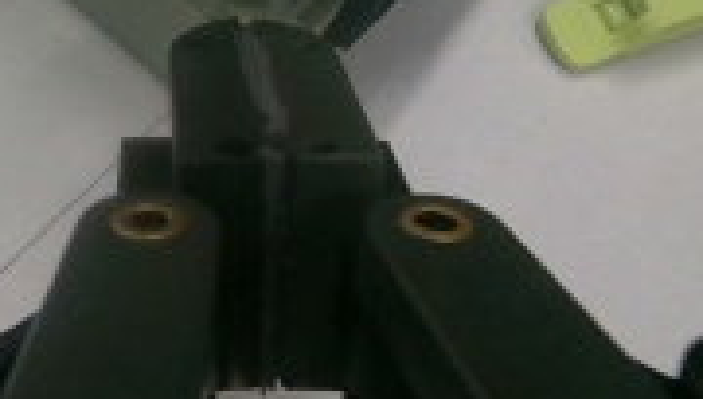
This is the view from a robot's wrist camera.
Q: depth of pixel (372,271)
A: 7.8 cm
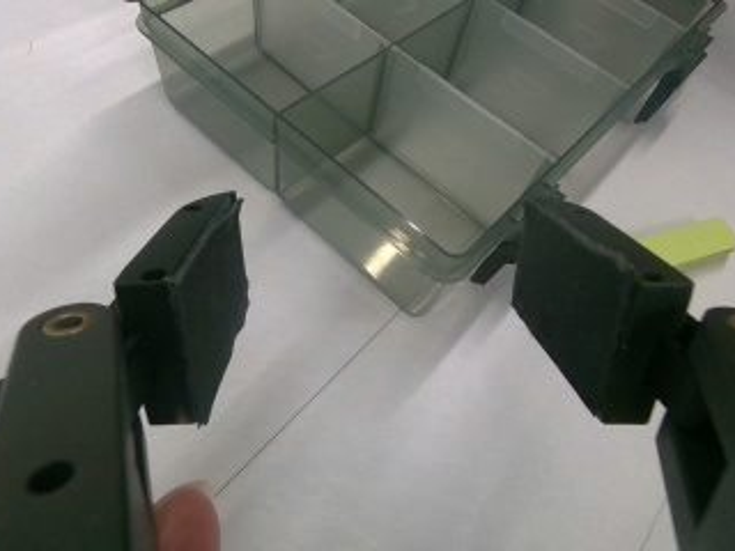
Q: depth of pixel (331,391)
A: 14.4 cm
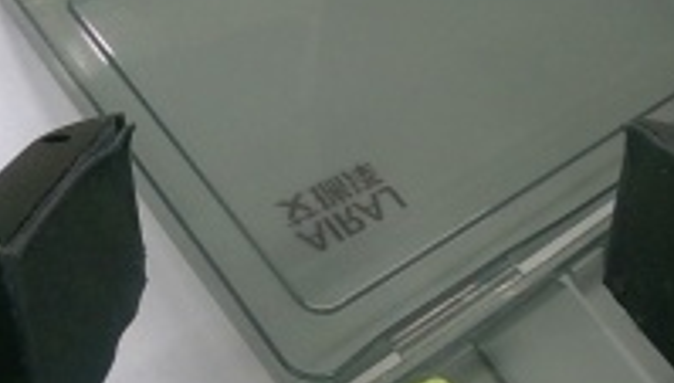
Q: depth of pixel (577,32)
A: 23.2 cm
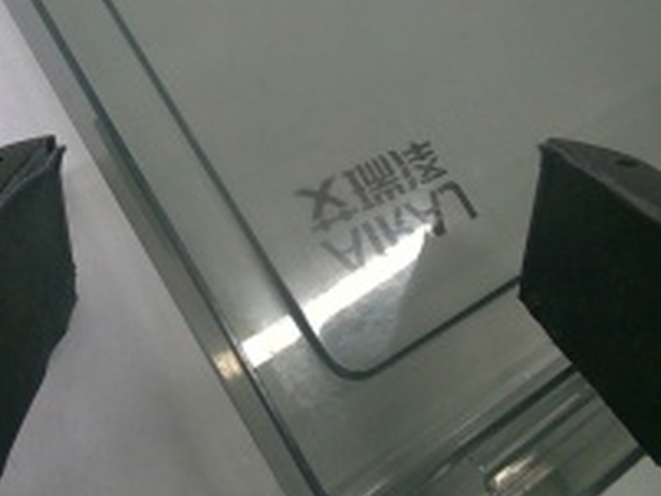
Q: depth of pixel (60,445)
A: 9.5 cm
